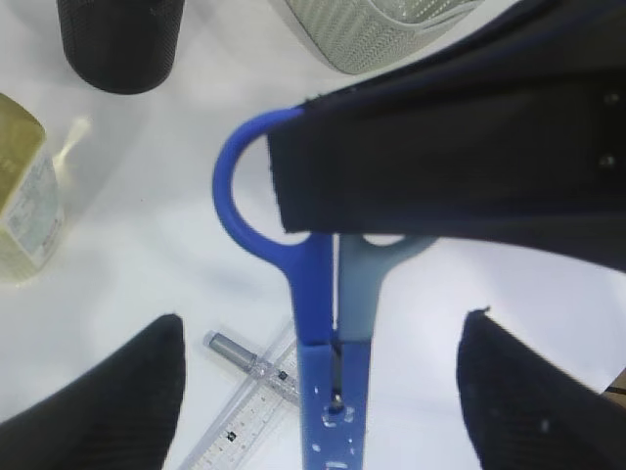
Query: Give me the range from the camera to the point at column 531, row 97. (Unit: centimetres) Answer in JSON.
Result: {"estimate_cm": 8}
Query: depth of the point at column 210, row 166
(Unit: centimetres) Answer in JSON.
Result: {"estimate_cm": 37}
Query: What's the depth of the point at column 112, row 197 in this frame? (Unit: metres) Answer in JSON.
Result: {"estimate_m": 0.34}
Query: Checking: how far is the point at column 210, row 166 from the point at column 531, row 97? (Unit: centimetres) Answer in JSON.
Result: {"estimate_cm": 31}
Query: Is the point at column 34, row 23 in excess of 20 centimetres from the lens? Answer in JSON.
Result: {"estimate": true}
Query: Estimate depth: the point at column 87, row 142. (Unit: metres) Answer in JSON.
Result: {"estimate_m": 0.34}
